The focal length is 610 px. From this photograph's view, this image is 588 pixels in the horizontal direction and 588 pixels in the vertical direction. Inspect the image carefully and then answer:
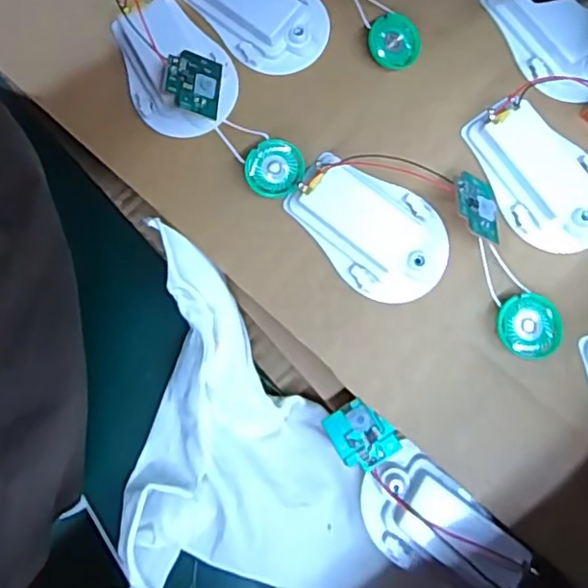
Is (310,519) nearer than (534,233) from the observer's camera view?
No

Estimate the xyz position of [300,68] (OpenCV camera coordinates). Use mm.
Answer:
(4, -119, 303)

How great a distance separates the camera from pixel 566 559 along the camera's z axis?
0.939ft

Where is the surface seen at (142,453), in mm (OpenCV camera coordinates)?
(-76, 76, 342)

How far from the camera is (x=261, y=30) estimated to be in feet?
0.95

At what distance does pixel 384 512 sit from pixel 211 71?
0.737ft

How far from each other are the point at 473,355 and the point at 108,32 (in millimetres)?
249

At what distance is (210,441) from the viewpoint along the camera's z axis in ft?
1.07

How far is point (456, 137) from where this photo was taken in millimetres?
299

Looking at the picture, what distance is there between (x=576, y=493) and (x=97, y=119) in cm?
28.8

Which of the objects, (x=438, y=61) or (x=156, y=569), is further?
(x=156, y=569)

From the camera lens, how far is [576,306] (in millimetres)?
293

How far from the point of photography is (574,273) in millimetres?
293

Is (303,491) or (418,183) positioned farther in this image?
(303,491)

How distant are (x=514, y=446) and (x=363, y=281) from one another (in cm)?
9.7

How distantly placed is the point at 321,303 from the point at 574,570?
0.498ft

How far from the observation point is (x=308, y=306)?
29.8 cm

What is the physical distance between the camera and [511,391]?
29.1 cm

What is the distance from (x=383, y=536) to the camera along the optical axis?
1.010 ft

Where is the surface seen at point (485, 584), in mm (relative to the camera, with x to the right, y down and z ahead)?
(82, 117, 290)

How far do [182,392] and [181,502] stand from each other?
0.05 meters
